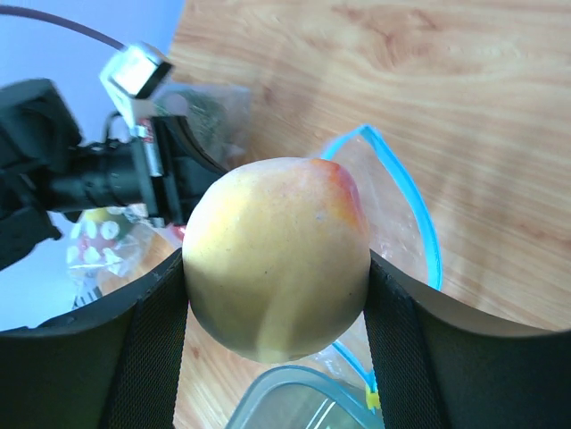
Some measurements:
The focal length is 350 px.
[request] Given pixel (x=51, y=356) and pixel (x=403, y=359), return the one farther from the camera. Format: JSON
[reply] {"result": "pixel (x=403, y=359)"}
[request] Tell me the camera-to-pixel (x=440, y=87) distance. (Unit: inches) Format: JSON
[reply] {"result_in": 11.3}
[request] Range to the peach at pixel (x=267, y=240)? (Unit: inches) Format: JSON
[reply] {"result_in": 4.3}
